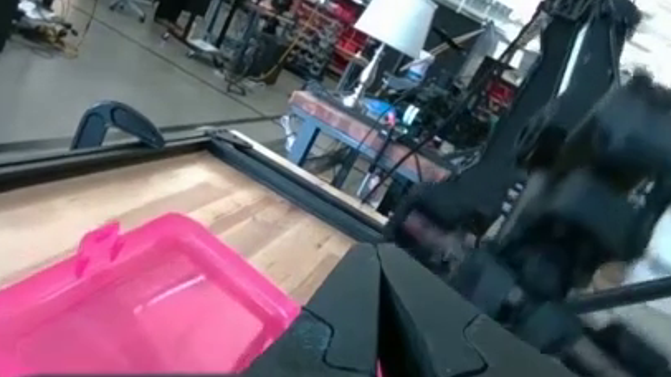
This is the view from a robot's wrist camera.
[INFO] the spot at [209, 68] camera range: 461 centimeters
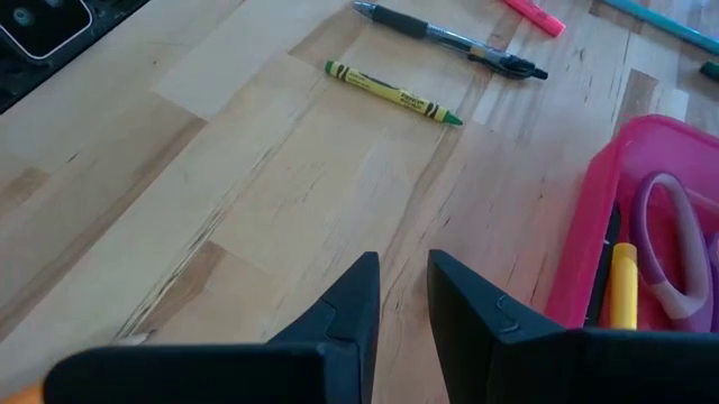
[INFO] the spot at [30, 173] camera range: 18 centimeters
